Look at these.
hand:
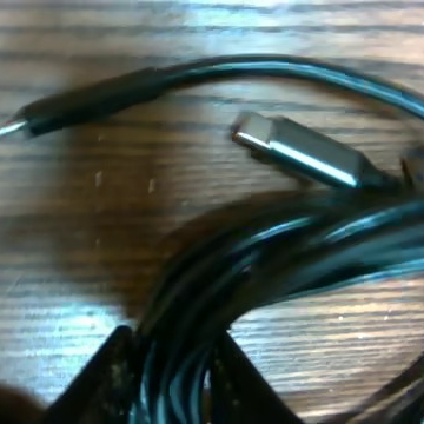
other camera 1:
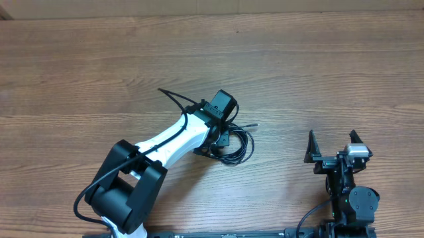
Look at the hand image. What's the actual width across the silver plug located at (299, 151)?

About 1.0 centimeters

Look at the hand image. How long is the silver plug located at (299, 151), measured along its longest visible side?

About 3.9 centimeters

